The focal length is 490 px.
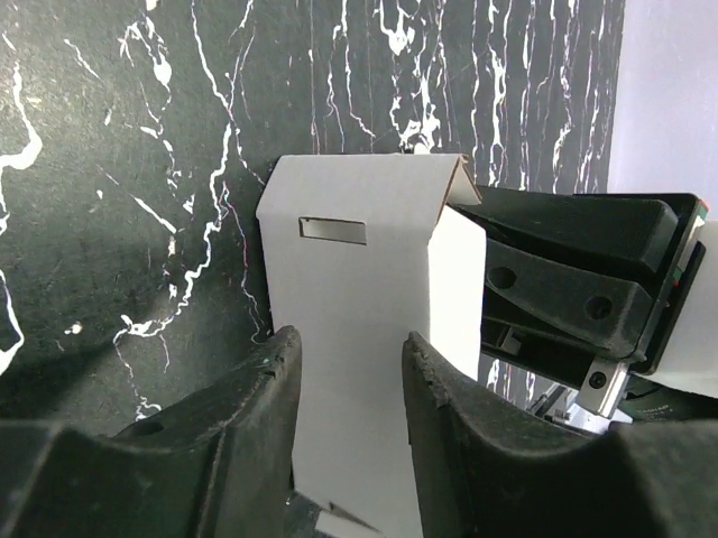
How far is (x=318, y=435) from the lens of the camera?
19.7 centimetres

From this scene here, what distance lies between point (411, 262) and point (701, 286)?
9.7cm

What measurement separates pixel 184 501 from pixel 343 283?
0.365 feet

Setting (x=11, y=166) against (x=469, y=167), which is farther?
(x=469, y=167)

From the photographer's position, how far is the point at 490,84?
1.098 ft

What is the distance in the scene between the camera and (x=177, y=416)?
77mm

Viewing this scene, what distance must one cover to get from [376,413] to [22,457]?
0.147 metres

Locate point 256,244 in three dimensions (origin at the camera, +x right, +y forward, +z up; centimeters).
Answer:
(-4.0, 18.8, 0.9)

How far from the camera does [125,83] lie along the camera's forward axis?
0.140 m

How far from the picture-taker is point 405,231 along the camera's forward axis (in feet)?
0.461

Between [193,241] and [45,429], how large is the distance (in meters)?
0.138

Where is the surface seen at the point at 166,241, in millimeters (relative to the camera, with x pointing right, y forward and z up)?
(-63, 157, 9)

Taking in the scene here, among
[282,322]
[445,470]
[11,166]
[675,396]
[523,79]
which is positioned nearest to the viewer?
[445,470]

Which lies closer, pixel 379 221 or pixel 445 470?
pixel 445 470

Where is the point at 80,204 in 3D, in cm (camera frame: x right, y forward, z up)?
(-7.8, 13.5, 1.8)

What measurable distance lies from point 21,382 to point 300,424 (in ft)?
0.343

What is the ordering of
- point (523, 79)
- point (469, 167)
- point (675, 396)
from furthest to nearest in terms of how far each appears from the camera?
point (523, 79)
point (469, 167)
point (675, 396)

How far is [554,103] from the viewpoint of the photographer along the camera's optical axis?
17.65 inches

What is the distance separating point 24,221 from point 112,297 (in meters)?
0.032

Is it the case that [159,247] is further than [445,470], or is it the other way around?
[159,247]

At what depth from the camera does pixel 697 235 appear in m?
0.163

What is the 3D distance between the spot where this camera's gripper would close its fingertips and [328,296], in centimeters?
2.4

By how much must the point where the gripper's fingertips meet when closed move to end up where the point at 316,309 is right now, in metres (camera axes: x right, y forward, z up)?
(-0.012, 0.026, 0.004)

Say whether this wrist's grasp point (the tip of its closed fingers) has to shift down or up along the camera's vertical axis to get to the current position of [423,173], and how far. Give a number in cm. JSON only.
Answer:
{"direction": "up", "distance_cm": 4.8}

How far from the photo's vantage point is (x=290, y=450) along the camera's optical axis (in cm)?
12.5

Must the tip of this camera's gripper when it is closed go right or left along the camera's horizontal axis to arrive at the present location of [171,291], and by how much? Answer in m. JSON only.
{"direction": "left", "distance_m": 0.059}

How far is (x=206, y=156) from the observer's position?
165 millimetres
